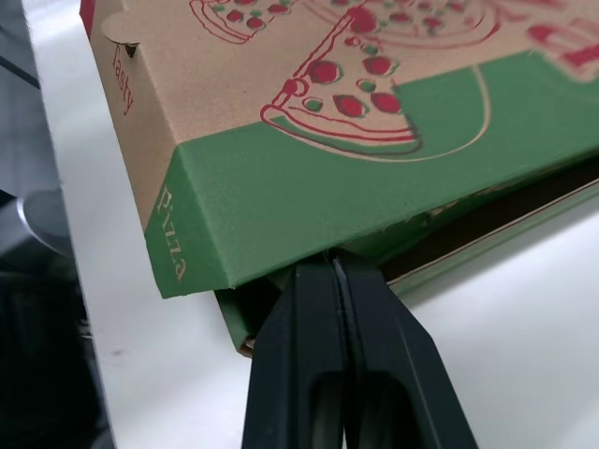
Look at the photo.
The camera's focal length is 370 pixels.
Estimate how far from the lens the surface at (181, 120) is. 10.9 centimetres
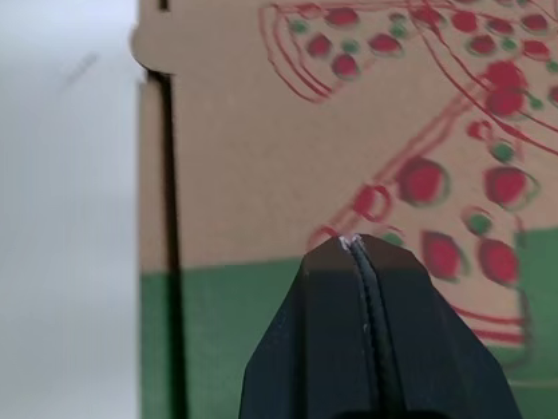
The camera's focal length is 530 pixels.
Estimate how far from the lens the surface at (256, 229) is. 10.7 centimetres
